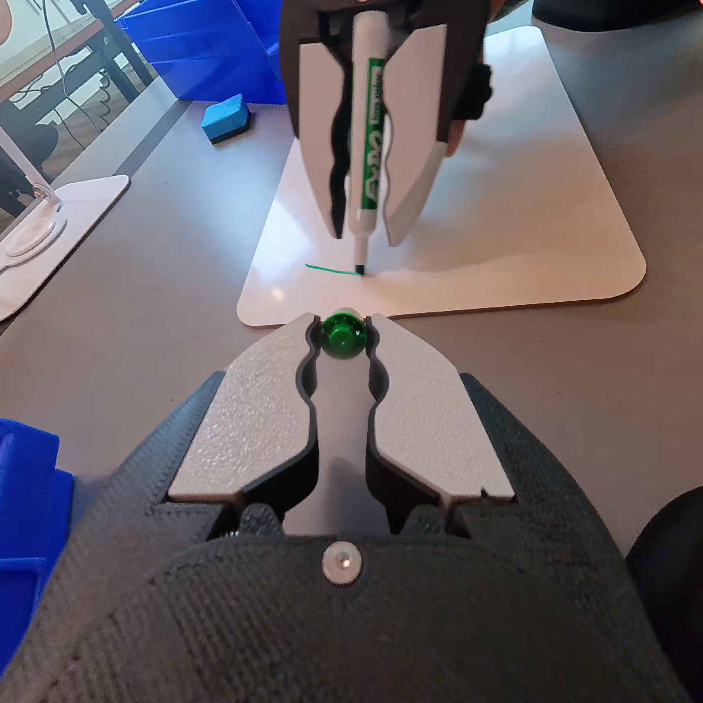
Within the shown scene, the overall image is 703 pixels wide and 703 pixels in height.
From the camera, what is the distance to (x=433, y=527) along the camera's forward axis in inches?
2.33

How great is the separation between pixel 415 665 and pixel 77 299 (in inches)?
14.59

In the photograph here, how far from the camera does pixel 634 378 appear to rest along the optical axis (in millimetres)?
139

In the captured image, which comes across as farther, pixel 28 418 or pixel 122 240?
pixel 122 240

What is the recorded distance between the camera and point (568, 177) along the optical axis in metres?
0.199

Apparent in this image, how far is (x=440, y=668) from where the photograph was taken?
42 millimetres

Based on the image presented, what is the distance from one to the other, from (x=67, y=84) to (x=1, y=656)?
2.133m

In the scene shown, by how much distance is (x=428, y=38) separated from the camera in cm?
13.2

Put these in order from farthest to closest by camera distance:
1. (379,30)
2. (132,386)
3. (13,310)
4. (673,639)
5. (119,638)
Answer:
(13,310), (132,386), (379,30), (673,639), (119,638)

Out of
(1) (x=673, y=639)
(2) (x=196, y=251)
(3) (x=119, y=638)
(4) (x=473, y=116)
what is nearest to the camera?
(3) (x=119, y=638)

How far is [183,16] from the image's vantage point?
1.116ft

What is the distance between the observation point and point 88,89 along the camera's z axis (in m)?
3.375

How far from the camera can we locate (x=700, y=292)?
0.147m

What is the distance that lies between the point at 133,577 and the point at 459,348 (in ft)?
0.491

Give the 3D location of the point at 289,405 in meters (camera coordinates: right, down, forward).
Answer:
(-0.016, 0.013, 0.084)

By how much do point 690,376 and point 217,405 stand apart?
177 millimetres

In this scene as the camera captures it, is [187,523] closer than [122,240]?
Yes

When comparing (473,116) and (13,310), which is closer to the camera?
(473,116)

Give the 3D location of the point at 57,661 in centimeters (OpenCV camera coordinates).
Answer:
(-3.9, 4.1, 4.4)

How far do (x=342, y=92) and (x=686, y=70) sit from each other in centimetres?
24.3

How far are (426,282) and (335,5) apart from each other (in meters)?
0.134

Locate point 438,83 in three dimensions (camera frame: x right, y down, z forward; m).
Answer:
(0.038, -0.116, 0.137)

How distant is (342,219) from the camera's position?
0.195m
